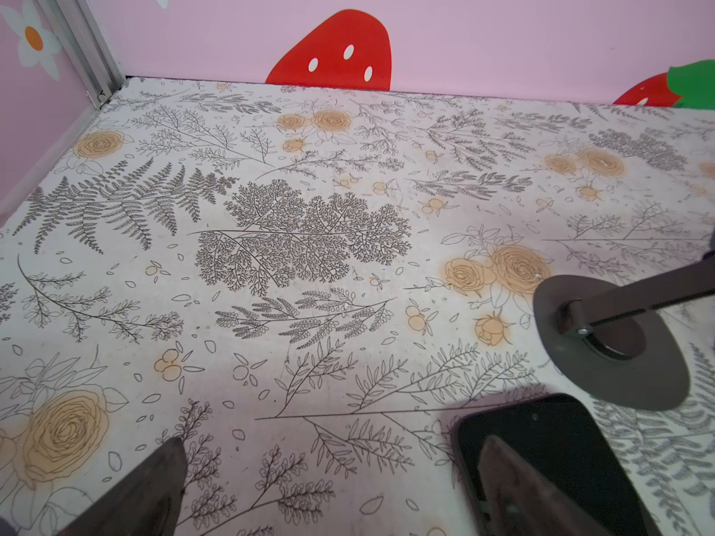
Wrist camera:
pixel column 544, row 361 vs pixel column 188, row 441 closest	Pixel column 188, row 441.
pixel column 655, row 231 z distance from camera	26 cm.
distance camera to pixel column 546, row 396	16 cm.
